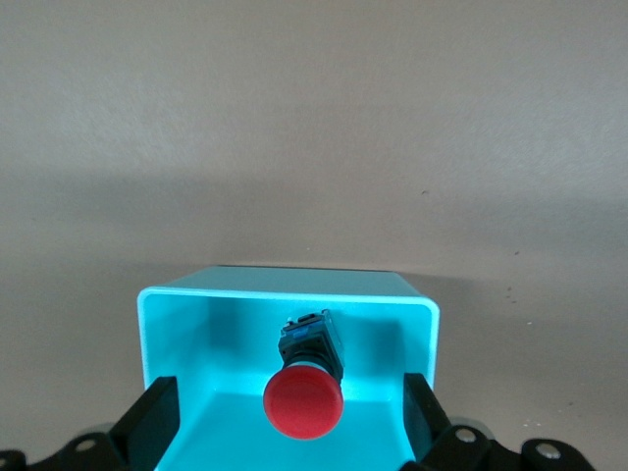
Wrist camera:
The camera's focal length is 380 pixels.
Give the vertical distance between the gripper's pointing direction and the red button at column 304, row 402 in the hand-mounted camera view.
Down 1.5 centimetres
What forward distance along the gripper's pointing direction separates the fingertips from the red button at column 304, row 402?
Roughly 1.1 centimetres
